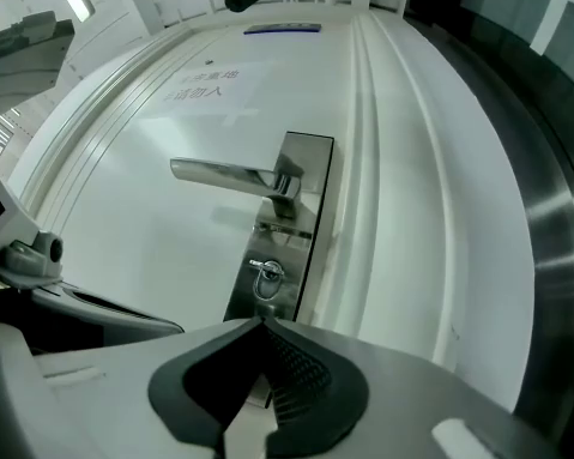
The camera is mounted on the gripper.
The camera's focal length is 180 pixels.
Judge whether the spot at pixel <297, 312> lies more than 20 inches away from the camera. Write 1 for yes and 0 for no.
0

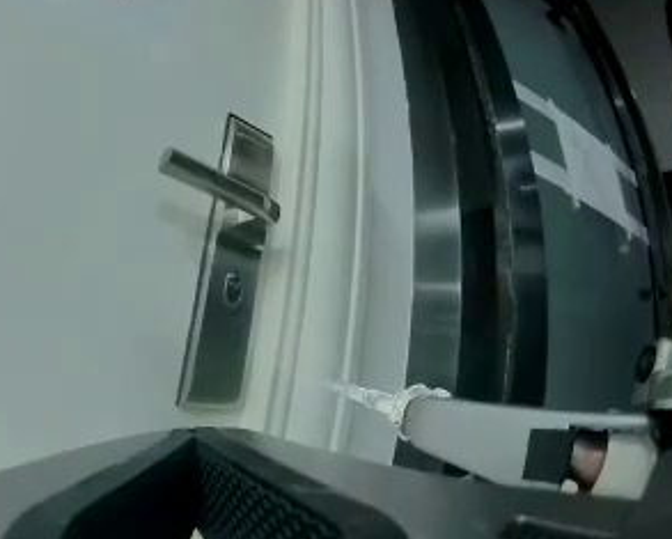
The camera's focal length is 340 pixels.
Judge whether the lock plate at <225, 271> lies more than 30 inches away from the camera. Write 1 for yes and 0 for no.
0

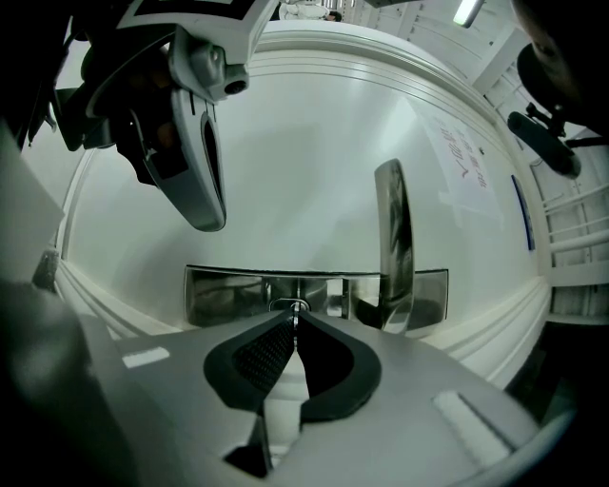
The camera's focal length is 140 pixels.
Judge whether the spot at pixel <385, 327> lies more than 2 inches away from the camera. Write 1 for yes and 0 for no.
1

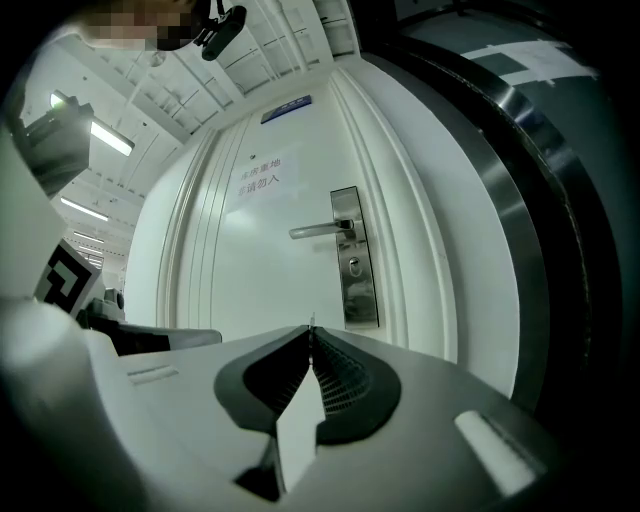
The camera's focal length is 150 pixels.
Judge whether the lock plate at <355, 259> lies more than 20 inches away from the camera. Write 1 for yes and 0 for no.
0

